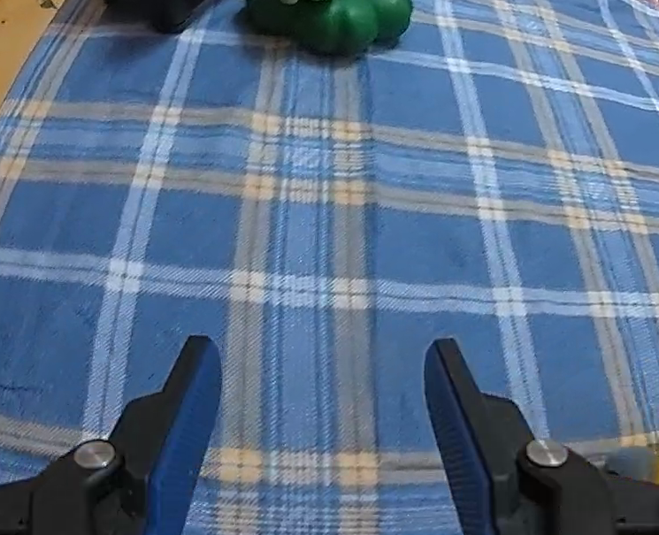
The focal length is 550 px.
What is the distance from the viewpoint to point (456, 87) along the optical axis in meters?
0.28

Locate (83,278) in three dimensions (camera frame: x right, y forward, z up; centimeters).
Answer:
(-9.3, 19.2, -0.6)

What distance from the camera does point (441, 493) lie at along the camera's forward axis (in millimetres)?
172

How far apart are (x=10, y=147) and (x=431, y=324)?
0.662 feet

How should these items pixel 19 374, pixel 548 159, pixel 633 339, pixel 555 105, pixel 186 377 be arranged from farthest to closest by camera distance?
pixel 555 105
pixel 548 159
pixel 633 339
pixel 19 374
pixel 186 377

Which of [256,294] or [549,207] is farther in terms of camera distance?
[549,207]

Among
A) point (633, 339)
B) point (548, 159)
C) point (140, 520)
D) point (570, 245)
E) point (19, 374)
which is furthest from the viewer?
point (548, 159)

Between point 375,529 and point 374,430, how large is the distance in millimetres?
35

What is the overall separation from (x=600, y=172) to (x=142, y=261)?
0.23m

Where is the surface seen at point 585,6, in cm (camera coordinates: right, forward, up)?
(20.8, 36.6, 20.5)

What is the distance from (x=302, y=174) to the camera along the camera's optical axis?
233 mm

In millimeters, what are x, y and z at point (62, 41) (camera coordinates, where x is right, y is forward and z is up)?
(-150, 258, 123)

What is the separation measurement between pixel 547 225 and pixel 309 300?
0.392ft

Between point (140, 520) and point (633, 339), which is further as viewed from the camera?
point (633, 339)

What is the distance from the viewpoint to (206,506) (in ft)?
0.52

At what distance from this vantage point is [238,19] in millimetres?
286

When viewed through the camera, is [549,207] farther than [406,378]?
Yes

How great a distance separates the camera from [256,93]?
0.25 metres

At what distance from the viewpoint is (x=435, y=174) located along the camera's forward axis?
0.804 ft

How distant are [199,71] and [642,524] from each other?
264mm

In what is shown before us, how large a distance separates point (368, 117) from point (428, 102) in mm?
38

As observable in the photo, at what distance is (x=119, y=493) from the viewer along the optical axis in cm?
7.5

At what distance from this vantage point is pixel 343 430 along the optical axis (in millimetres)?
180
